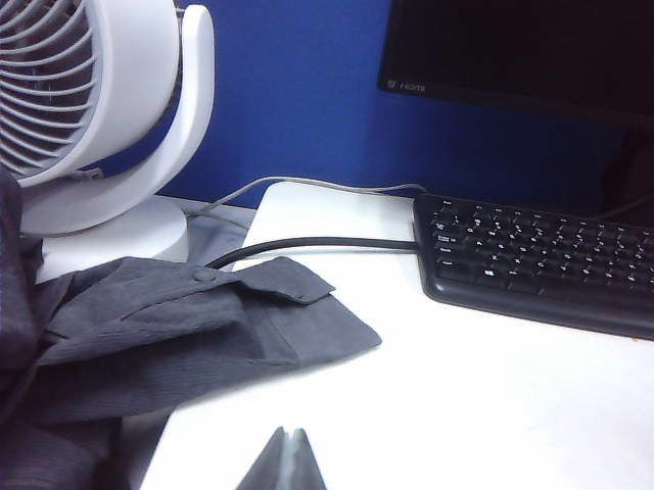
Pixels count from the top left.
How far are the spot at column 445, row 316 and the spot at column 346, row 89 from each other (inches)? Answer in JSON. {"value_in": 11.6}
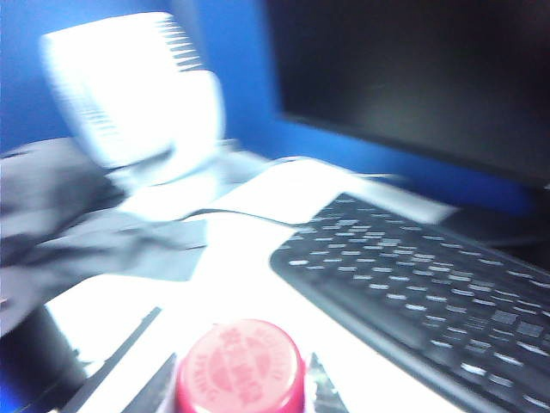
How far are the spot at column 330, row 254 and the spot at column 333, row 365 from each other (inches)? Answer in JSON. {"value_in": 4.6}
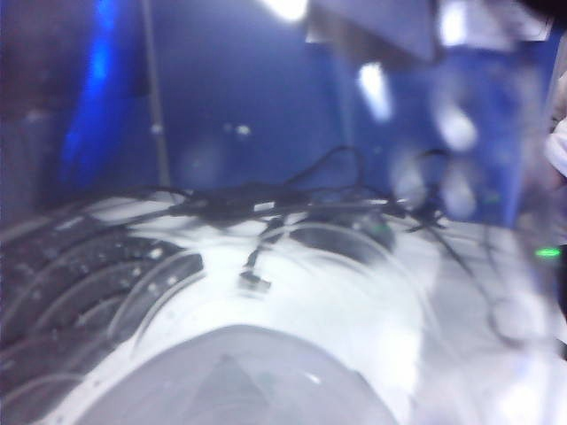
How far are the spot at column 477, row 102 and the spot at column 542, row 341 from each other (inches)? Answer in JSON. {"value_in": 12.7}
